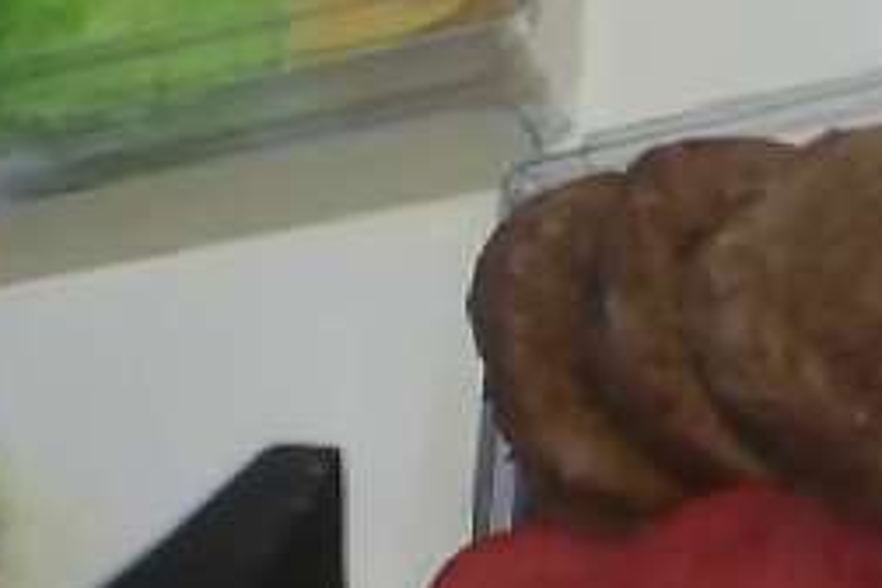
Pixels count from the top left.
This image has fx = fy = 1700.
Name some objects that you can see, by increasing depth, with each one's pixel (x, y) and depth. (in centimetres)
- brown burger patty: [526, 306], 37.0 cm
- brown burger patty: [677, 197], 38.0 cm

